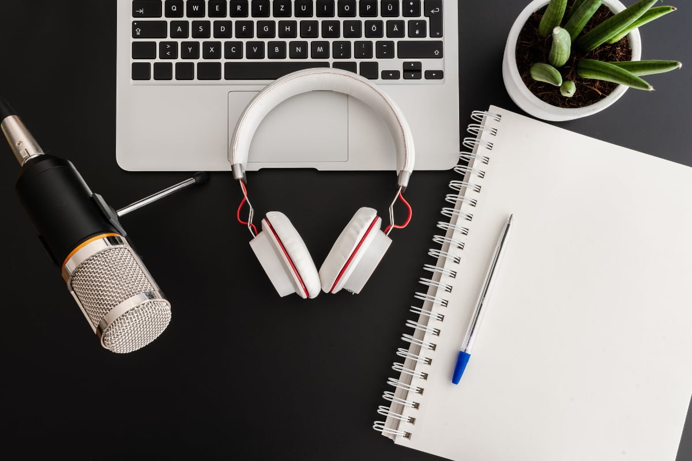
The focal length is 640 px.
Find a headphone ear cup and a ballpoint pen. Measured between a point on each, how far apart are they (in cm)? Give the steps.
Headphone ear cup: pixel (355, 253), depth ≈ 51.9 cm
Ballpoint pen: pixel (480, 305), depth ≈ 54.8 cm
Offset across the image ≈ 11.7 cm
Depth offset = 54.8 - 51.9 = 2.9 cm
Total distance = sqrt(offset across the image^2 + depth offset^2) = sqrt(11.7^2 + 2.9^2) = 12.1 cm
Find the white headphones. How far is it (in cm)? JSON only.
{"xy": [361, 226], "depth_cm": 52.0}
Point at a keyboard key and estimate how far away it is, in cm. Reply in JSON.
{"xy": [266, 69], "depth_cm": 56.1}
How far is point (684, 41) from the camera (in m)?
0.586
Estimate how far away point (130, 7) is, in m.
0.566
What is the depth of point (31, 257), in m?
0.568
